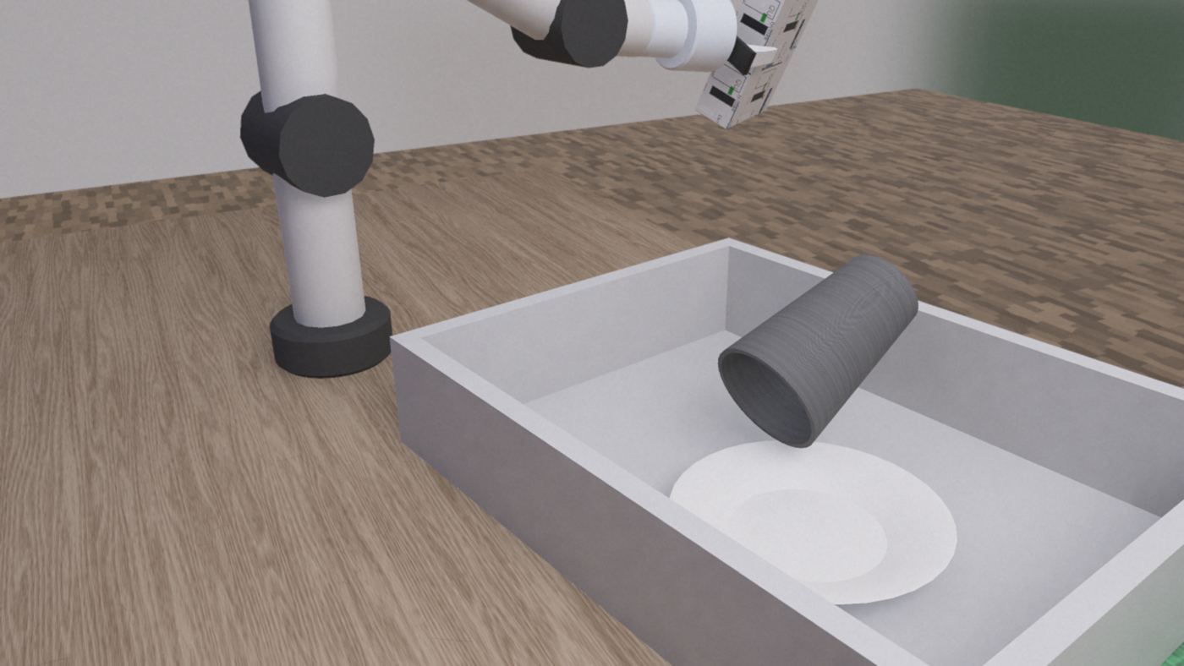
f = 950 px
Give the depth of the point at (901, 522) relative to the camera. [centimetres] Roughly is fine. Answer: 51
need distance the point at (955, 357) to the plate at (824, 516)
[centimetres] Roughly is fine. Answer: 16
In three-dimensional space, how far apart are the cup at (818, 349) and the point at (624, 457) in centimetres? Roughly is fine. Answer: 14
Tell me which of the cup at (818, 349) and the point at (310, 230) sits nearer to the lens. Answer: cup at (818, 349)
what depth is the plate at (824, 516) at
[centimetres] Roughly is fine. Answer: 53
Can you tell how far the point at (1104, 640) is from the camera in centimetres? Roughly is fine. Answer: 36
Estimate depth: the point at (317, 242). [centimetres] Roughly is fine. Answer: 68
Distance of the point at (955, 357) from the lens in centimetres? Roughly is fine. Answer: 61
